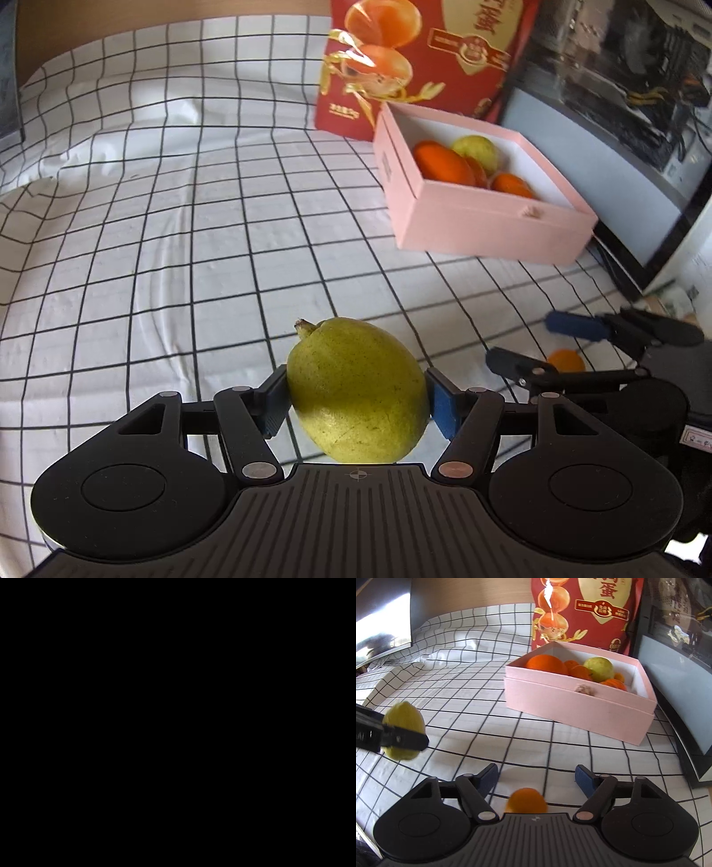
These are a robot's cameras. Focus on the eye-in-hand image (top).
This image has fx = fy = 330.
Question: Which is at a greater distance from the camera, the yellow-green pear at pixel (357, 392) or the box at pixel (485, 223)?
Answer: Looks like the box.

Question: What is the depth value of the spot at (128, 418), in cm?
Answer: Around 7.0 cm.

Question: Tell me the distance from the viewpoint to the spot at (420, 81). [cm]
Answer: About 33.6 cm.

